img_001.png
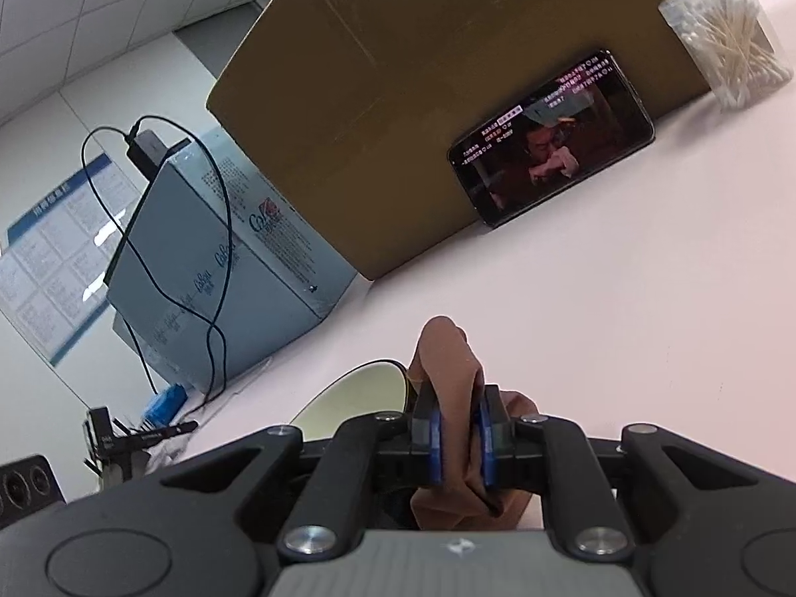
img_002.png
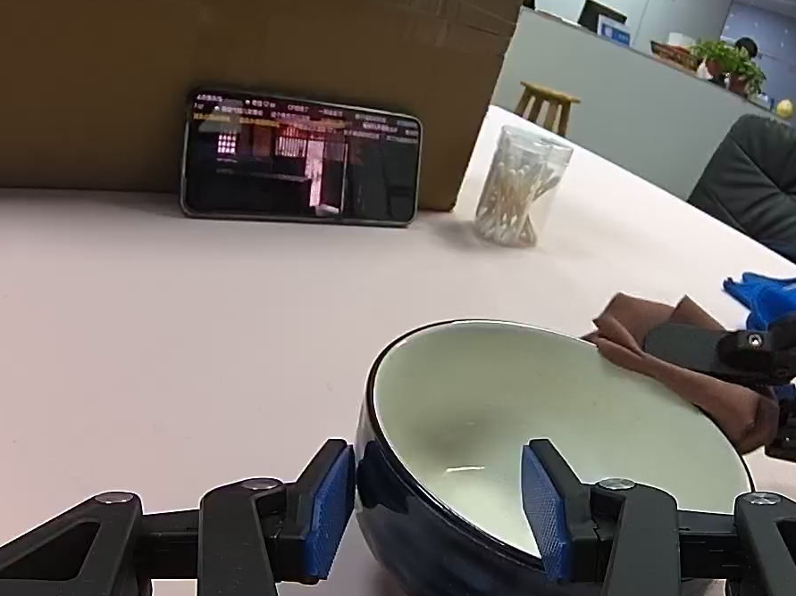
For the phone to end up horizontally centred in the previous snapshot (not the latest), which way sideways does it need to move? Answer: left
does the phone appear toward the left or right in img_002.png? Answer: left
